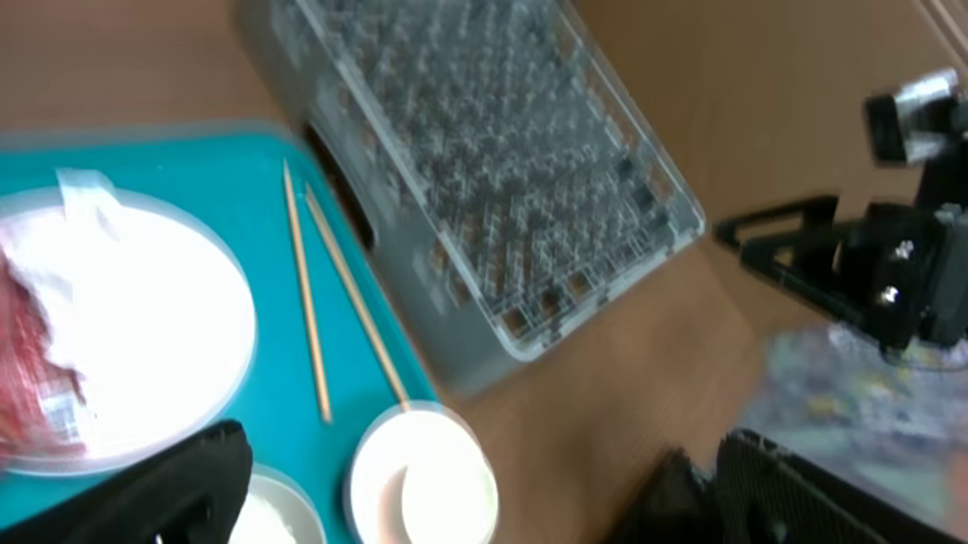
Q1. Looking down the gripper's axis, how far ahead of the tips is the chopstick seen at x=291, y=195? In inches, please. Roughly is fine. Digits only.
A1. 15

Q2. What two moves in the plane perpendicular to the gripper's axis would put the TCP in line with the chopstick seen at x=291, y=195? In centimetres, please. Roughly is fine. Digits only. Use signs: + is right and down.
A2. -18, 7

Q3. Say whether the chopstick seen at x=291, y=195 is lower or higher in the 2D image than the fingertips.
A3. higher

